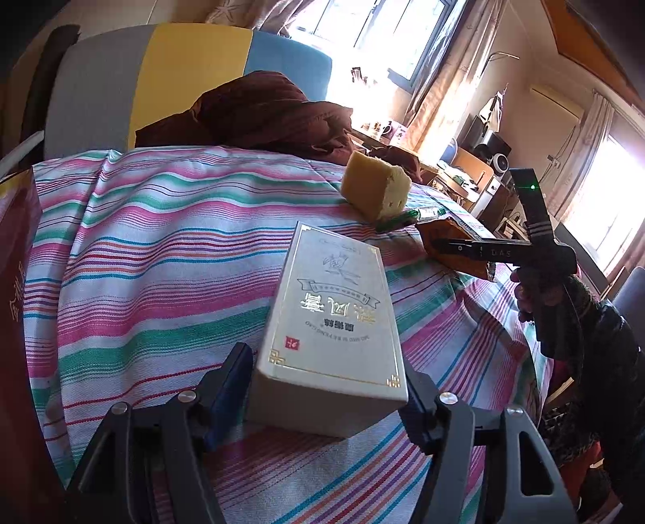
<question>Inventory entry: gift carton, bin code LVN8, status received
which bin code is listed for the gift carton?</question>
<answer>LVN8</answer>
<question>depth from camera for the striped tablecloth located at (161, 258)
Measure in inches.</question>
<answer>Approx. 5.3 inches</answer>
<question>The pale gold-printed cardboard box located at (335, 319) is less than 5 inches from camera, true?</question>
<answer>Yes</answer>
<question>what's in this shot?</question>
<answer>A wrist-style camera view of black gripper jaws around a pale box on striped fabric, with a yellow block, brown cloth, and a hand holding a black device in a sunlit room.</answer>
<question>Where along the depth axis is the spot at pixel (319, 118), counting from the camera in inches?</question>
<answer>Approx. 13.3 inches</answer>
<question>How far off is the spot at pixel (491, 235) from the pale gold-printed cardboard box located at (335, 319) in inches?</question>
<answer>Approx. 29.1 inches</answer>
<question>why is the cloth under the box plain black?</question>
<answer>It isn't plain black; it has multicolored stripes.</answer>
